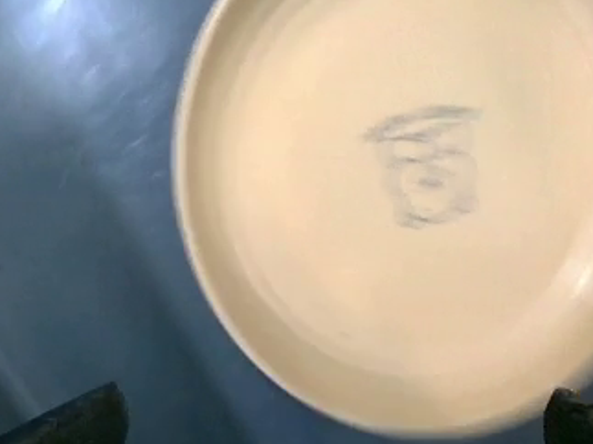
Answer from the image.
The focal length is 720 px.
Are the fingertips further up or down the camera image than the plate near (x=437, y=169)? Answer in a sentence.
In the camera image, the fingertips appear further down.
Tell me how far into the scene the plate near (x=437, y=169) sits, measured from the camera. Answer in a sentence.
The plate has a depth from the camera of 0.288 m.
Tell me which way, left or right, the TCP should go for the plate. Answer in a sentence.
With respect to the fingers, the plate is located on the right.
